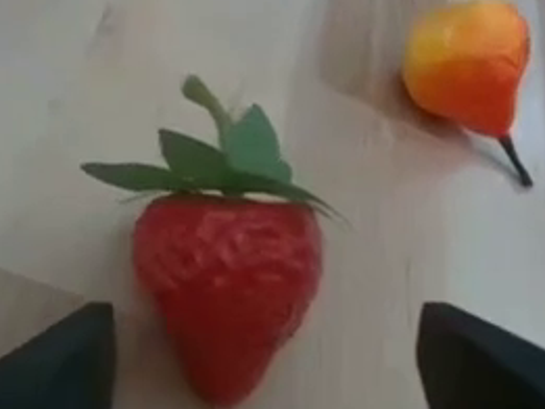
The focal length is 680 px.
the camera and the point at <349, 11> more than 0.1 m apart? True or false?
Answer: true
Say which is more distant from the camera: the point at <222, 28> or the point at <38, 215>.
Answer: the point at <222, 28>
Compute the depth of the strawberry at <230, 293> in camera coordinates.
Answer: 0.099 m
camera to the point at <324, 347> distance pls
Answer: 0.129 m
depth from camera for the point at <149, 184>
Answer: 0.123 m
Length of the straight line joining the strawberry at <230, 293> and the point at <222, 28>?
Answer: 0.083 m
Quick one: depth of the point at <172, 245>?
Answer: 0.102 m
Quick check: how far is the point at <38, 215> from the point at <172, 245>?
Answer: 0.030 m
